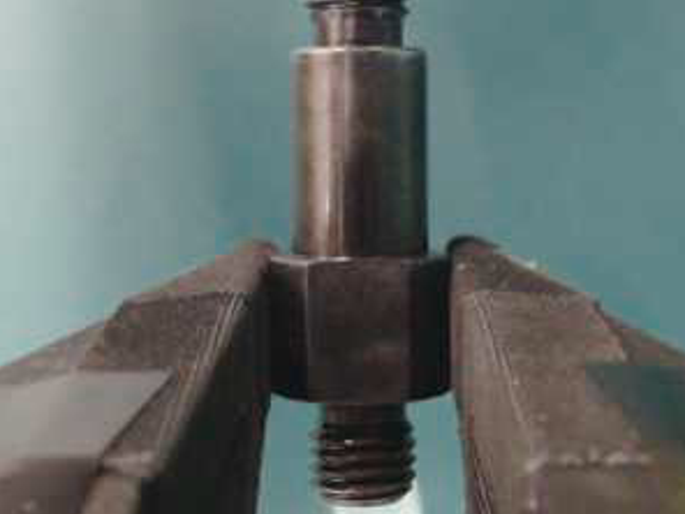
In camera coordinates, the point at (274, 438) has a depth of 0.214 m.
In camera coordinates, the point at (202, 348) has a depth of 0.111 m.
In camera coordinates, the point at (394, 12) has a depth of 0.156 m.
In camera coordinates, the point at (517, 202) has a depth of 0.215 m.
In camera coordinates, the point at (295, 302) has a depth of 0.154 m.
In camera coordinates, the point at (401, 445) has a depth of 0.158 m.
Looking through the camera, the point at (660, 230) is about 0.212 m away.
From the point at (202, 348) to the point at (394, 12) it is 0.057 m.
